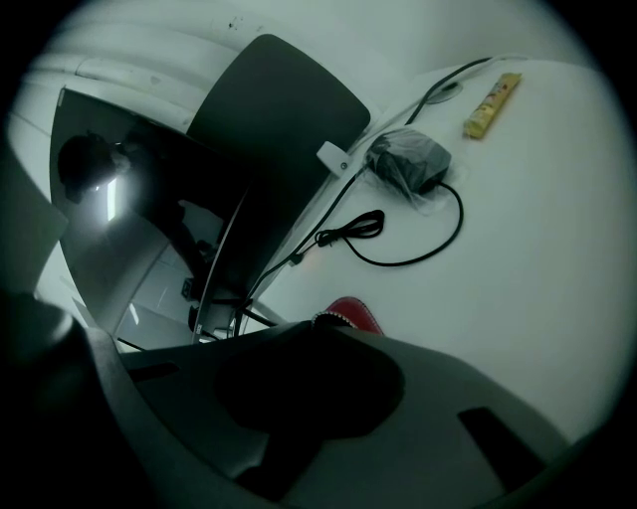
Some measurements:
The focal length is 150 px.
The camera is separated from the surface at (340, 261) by 7 inches.
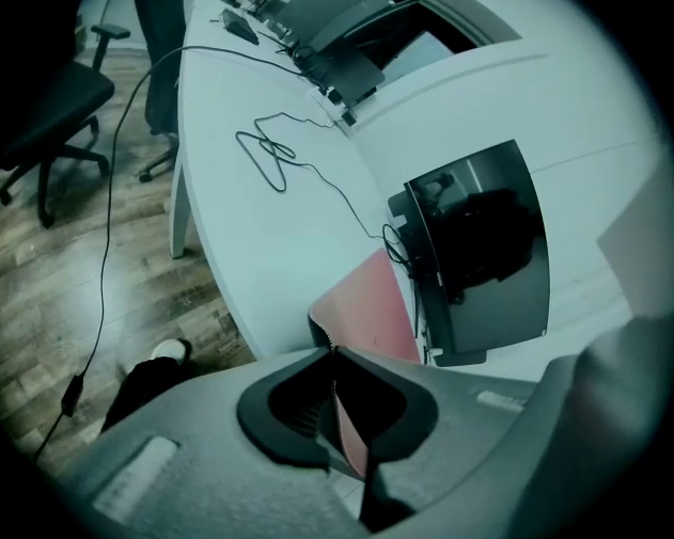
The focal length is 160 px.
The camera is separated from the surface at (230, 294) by 5 inches.
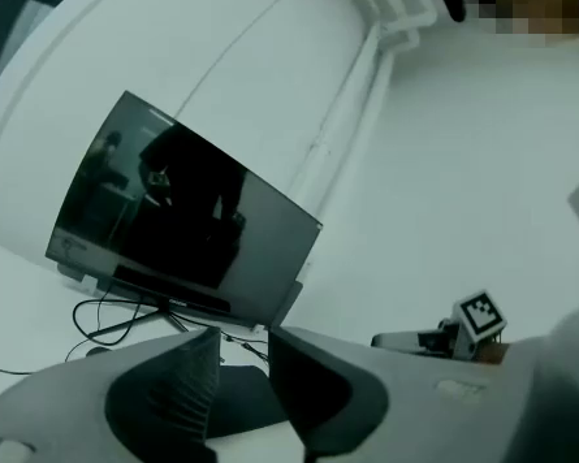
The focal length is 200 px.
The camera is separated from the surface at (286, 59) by 27 inches.
